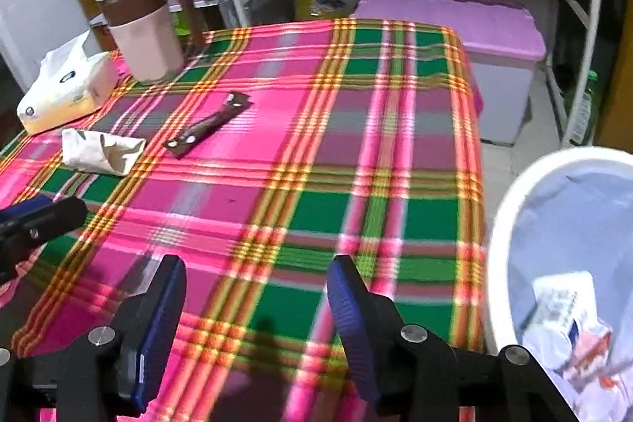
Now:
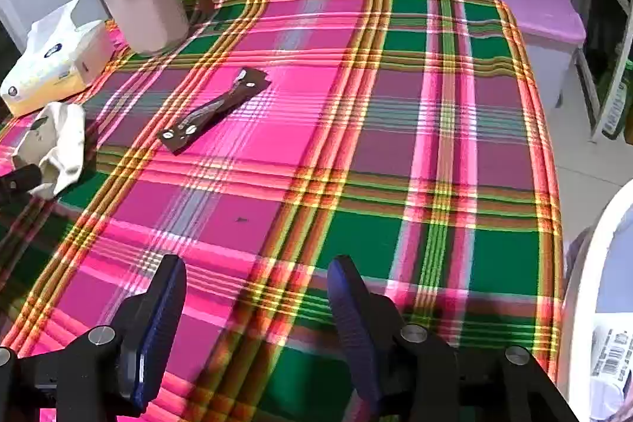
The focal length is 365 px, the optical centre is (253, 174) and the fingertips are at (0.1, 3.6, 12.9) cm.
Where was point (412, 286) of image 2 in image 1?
[357, 237]
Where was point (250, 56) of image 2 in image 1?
[236, 83]
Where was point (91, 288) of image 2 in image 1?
[113, 258]
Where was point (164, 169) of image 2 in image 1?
[169, 170]
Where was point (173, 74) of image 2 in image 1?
[172, 98]
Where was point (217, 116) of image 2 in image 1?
[210, 129]
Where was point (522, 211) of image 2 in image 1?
[446, 184]
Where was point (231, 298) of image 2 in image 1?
[224, 254]
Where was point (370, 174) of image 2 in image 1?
[328, 165]
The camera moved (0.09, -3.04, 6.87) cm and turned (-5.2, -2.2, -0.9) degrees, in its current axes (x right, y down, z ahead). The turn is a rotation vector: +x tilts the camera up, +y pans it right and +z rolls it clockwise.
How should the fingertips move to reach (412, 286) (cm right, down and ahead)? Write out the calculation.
Match in image 1: (357, 237)
Lens distortion: too large to triangulate
Depth by eye: about 15.1 cm
Right of the camera: about 7.3 cm
Down from the camera: about 5.1 cm
Offset = (right, down, depth) - fingertips = (7.3, 5.1, 15.1) - (0.1, 3.6, 12.9) = (7.2, 1.5, 2.2) cm
Would the fingertips close on that exact spot? no
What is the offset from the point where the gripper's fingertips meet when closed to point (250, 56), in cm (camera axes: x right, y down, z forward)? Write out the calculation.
Match in image 1: (236, 83)
Lens distortion: small
Without the rotation = (236, 83) rotated by (5.2, 2.2, 0.9) degrees = (251, 47)
Disparity in y = 47 - 56 = -9 px, too small to triangulate
Depth by eye: about 32.2 cm
Right of the camera: about -0.3 cm
Down from the camera: about -10.9 cm
Offset = (right, down, depth) - fingertips = (-0.3, -10.9, 32.2) - (0.1, 3.6, 12.9) = (-0.4, -14.5, 19.3) cm
Would the fingertips close on that exact spot? no
